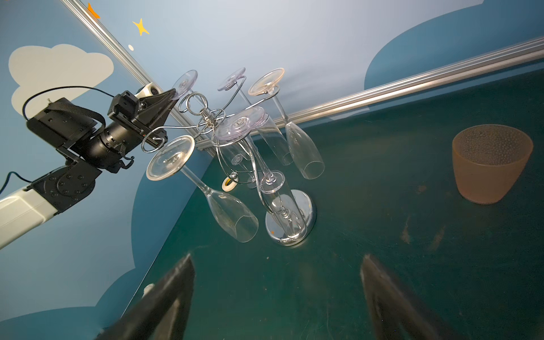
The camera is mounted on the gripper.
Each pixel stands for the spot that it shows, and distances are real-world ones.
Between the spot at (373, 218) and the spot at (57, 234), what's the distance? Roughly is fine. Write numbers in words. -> thirty-four inches
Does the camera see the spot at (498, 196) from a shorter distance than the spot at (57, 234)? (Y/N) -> Y
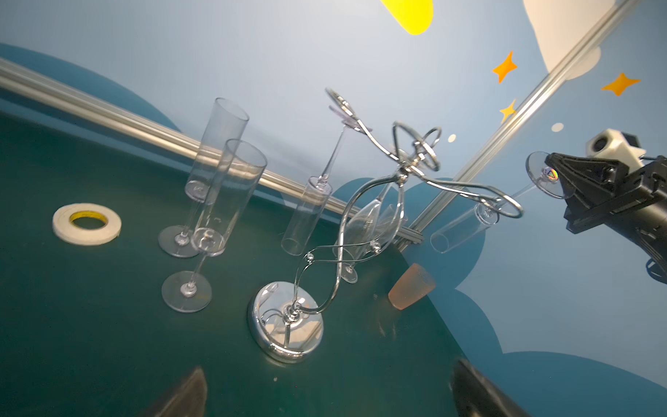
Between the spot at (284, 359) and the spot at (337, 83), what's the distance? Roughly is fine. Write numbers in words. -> twenty-one inches
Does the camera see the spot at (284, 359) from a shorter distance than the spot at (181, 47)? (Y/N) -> Y
